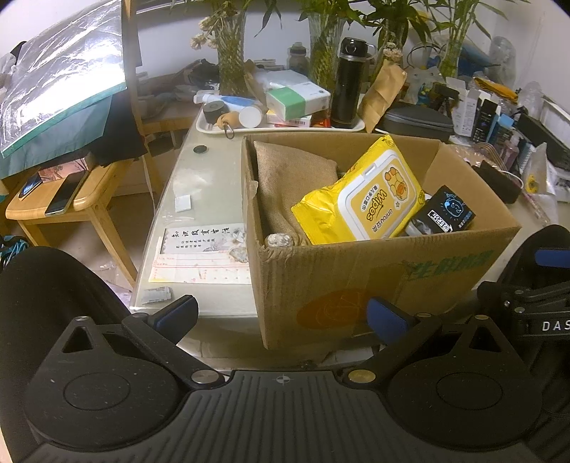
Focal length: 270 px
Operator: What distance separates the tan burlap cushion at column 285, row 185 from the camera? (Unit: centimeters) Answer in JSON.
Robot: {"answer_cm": 23.1}
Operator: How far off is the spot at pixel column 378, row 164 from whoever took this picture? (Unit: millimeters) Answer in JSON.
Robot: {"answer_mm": 220}
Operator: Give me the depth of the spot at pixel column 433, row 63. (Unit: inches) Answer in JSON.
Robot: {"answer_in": 37.0}
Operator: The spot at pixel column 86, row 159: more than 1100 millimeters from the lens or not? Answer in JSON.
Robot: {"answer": false}
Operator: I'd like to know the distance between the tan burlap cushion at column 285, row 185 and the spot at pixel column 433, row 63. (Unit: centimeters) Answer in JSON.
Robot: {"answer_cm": 131.3}
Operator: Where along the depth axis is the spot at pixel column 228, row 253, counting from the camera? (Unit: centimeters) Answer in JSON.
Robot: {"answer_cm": 36.6}
